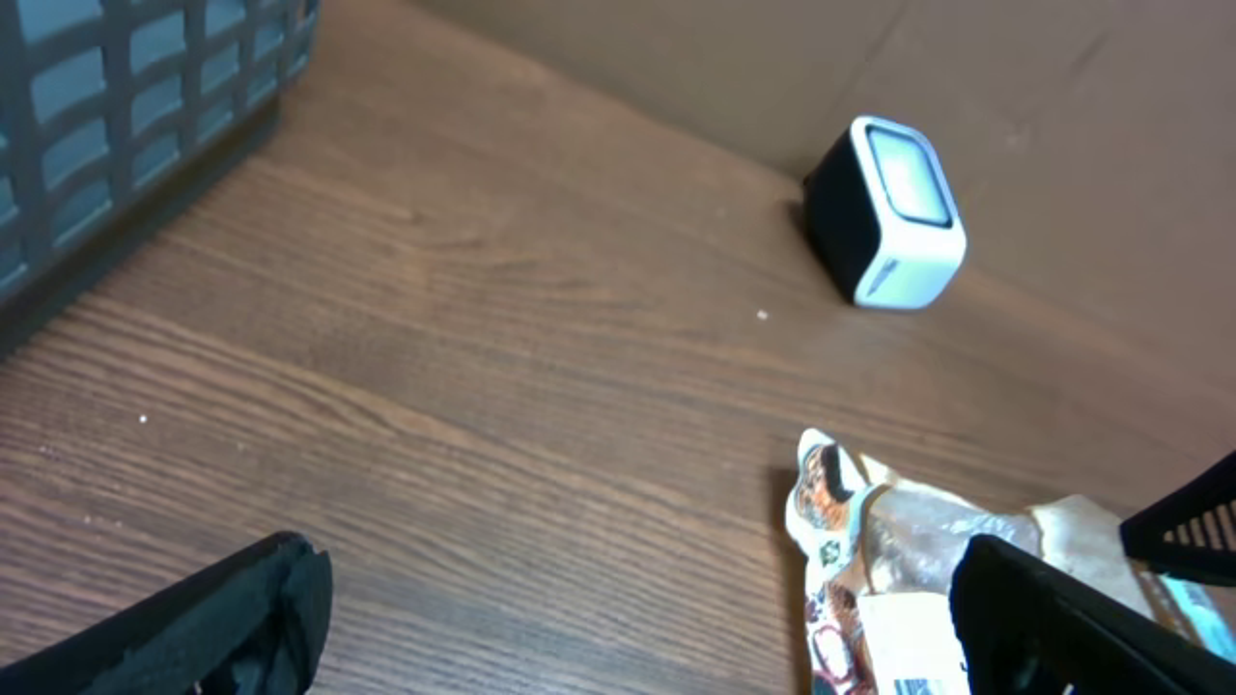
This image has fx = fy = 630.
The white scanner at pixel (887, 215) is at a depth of 0.423 metres.
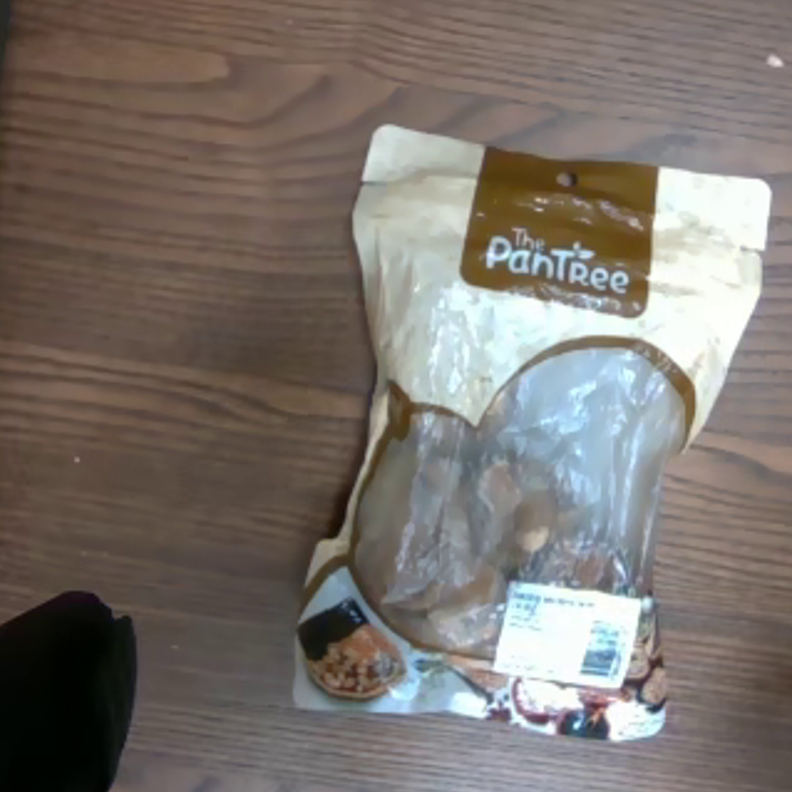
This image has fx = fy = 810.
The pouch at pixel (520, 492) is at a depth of 0.297 metres.
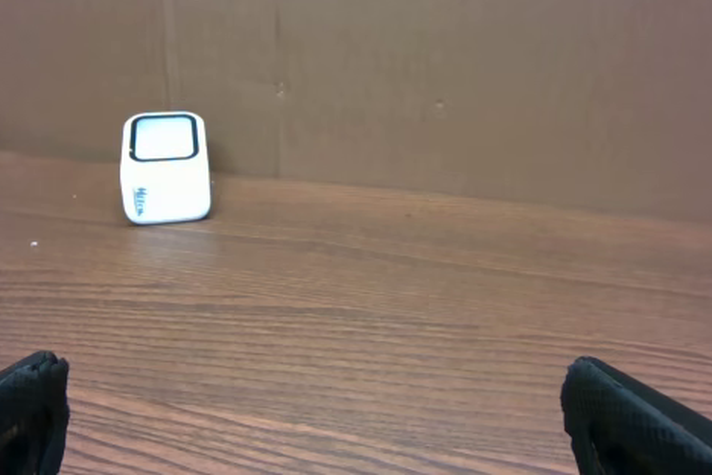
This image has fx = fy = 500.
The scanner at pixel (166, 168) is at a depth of 0.512 metres.
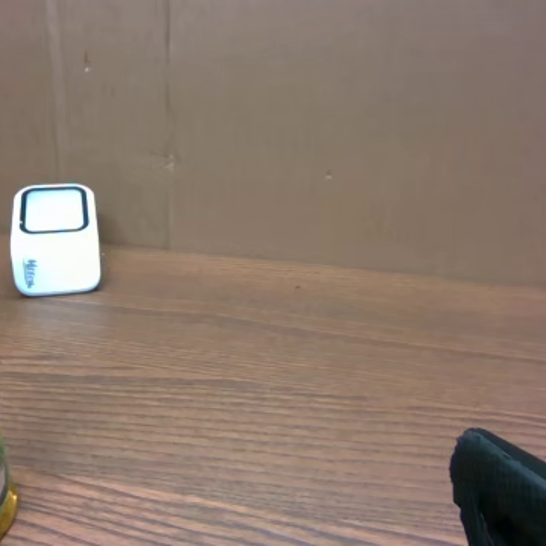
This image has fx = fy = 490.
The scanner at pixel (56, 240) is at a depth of 0.511 metres.
